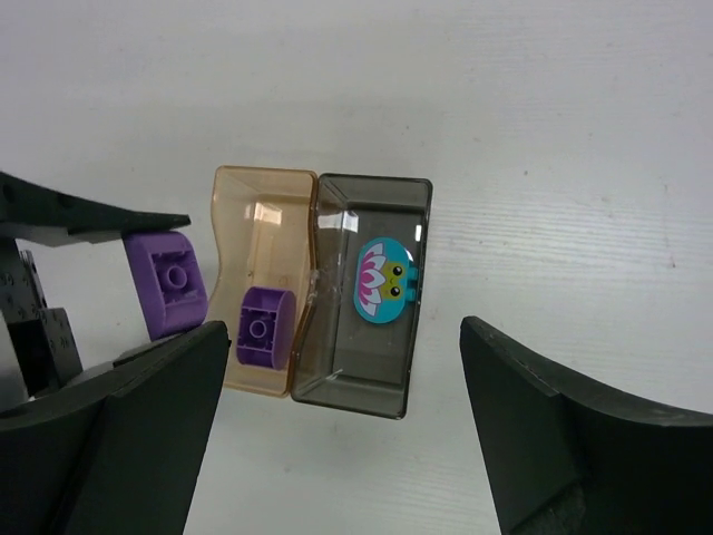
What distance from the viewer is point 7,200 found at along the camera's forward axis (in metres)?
0.171

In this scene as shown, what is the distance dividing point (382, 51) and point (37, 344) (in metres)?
0.327

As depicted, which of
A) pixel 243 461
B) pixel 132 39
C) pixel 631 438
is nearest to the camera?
pixel 631 438

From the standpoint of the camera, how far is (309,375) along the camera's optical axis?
324 mm

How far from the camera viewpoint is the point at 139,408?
0.295 ft

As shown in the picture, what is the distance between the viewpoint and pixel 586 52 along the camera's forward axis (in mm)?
338

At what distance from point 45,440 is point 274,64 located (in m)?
0.394

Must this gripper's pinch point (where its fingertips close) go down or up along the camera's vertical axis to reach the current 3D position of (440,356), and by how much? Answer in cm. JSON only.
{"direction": "down", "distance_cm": 4.8}

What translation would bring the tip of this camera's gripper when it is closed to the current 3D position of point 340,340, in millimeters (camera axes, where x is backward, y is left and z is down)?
(-212, 10, 38)

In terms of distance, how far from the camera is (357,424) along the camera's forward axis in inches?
13.97

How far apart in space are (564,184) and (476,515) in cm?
26.0

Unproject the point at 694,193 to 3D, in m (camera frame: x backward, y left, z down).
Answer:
(-0.315, -0.243, -0.056)

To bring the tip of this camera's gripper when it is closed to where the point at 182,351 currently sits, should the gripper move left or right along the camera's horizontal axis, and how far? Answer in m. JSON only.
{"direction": "left", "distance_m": 0.040}

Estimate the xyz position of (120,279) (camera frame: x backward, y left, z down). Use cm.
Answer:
(-41.1, 22.4, 0.8)

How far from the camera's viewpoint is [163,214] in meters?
0.254

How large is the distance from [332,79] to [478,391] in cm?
32.9

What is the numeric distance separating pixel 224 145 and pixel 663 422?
1.315ft

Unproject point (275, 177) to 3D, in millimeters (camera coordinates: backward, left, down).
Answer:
(-325, 61, -69)

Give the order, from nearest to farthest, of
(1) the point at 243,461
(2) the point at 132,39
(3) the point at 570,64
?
(3) the point at 570,64, (1) the point at 243,461, (2) the point at 132,39

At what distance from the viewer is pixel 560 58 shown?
0.342 m

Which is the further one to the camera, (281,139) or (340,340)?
(281,139)

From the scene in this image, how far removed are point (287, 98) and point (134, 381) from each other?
1.134 ft

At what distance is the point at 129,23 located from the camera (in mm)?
431

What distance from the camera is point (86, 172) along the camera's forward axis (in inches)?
16.89

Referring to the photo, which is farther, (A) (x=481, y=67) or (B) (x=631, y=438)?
(A) (x=481, y=67)

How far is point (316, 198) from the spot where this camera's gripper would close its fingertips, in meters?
0.172
